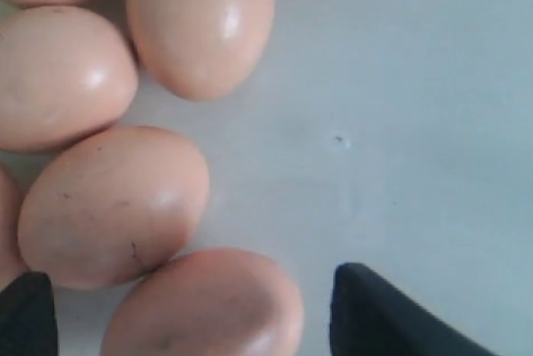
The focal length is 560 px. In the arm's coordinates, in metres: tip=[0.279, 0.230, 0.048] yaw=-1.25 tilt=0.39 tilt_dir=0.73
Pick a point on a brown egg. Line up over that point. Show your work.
Brown egg: at (203, 345)
Where the gripper would land: (204, 284)
Gap right in the picture ≈ 0.001 m
Gap up in the picture ≈ -0.013 m
Picture right, in the arm's axes = (cos(yaw), sin(yaw)) = (cos(-1.25), sin(-1.25)) = (0.315, -0.949)
Picture up, in the arm's axes = (-sin(yaw), cos(yaw)) = (0.949, 0.315)
Move = gap right × picture right + gap up × picture up = 0.001 × (0.315, -0.949) + (-0.013) × (0.949, 0.315) = (-0.012, -0.005) m
Goal = tip + move = (0.279, 0.230) + (-0.012, -0.005) = (0.267, 0.225) m
Length of the move = √((-0.012)² + (-0.005)²) = 0.013 m
Lined up before the move (within 0.02 m)? 0.013 < 0.02, so yes
